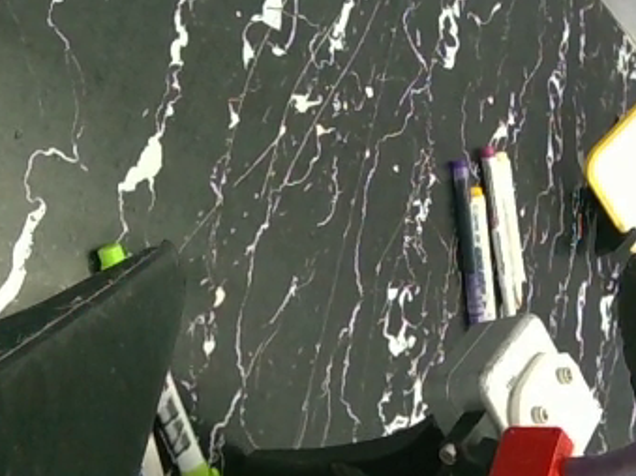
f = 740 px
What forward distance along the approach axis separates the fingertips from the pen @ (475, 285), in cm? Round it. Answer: ~18 centimetres
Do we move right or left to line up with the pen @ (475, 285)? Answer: Right
